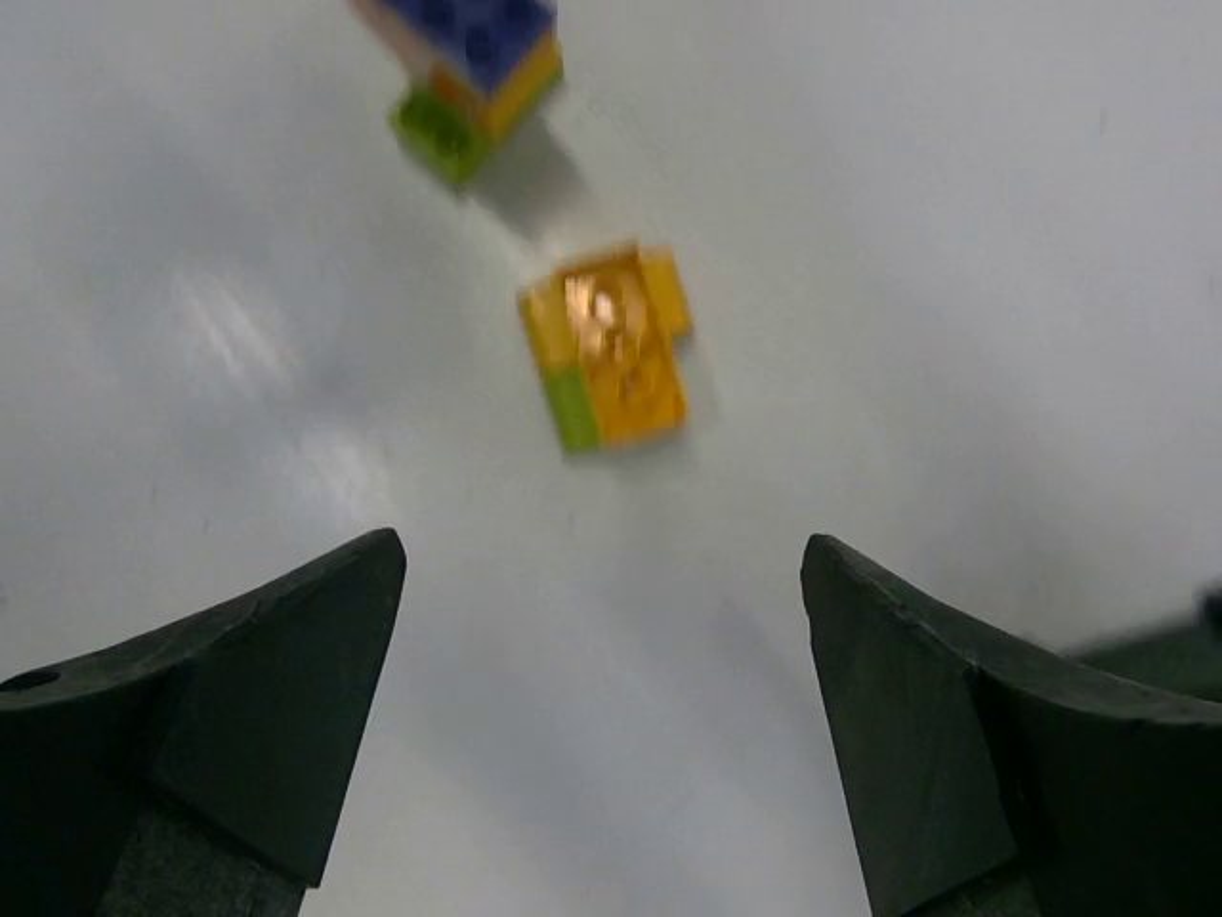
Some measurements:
Operator: Sorting the image centre and the lime green lego at (x=426, y=125) by x descending, which comes first, the centre or the object?
Robot: the centre
Operator: Suppose the photo is turned upside down. Does the small lego at (x=604, y=319) end up nearer the top than the lime green lego at (x=426, y=125)?
Robot: yes
Operator: Ranking the objects by how close they appear to the image's bottom edge, closest first, does the lime green brick at (x=566, y=386) rank above the lime green lego at (x=426, y=125)?
Robot: yes
